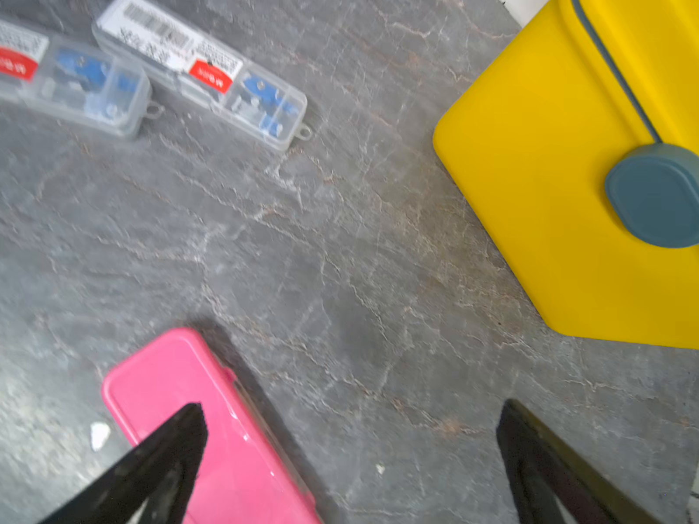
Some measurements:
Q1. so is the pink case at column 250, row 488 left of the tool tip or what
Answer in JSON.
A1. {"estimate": true}

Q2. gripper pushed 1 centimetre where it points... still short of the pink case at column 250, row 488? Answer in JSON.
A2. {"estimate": true}

